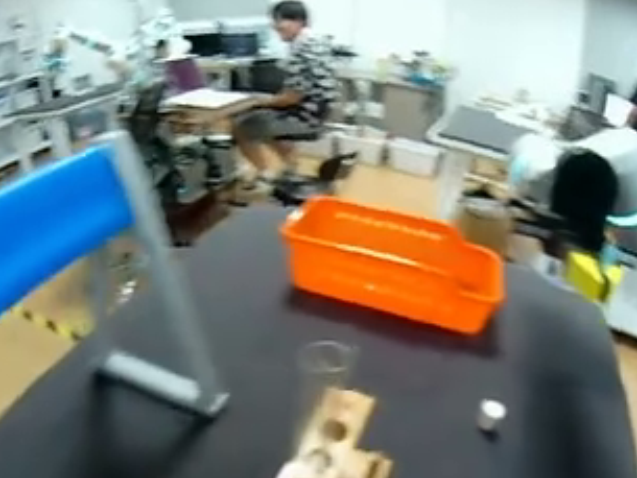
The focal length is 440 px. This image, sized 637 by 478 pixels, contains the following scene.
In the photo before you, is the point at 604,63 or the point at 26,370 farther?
the point at 604,63

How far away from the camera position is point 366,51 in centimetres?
473.8

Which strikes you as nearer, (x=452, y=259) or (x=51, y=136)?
(x=452, y=259)

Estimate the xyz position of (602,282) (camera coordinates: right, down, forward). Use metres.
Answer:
(0.215, 0.020, 0.287)

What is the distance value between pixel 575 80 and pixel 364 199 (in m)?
3.181

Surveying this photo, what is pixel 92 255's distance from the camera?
14.37 inches

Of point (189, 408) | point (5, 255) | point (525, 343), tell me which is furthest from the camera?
point (525, 343)

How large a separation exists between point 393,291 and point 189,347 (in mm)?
288

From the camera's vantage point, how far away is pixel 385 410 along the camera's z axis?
433 mm

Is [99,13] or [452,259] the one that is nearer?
[452,259]

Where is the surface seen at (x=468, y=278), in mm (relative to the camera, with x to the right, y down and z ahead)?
(228, 52, 645)

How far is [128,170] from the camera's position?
0.317 meters

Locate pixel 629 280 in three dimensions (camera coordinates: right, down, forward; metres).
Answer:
(1.760, 0.115, 2.062)

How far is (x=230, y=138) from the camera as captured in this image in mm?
2771

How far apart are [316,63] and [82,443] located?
8.408 ft

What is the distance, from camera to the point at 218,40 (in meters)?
5.198

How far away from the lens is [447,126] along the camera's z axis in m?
1.994

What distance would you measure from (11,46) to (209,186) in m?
3.048

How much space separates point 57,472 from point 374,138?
366.0 centimetres

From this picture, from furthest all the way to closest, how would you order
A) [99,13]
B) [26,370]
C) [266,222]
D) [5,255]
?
[99,13] > [26,370] > [266,222] > [5,255]

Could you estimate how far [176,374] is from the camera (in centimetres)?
45.4

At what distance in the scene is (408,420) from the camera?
0.423 meters

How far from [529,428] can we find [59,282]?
217.1 centimetres
